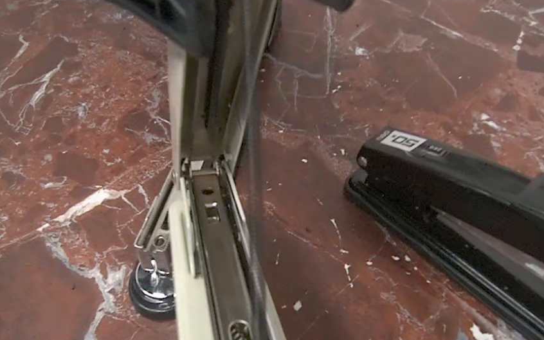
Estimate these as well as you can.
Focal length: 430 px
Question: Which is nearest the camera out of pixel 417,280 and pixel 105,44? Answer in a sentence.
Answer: Of pixel 417,280 and pixel 105,44, the shallower in depth is pixel 417,280.

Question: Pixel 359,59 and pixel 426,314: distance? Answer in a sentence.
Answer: Between pixel 359,59 and pixel 426,314, the distance is 20.7 cm.

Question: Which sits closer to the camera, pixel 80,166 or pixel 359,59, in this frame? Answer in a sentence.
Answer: Looking at pixel 80,166 and pixel 359,59, what sits nearer the lens is pixel 80,166.

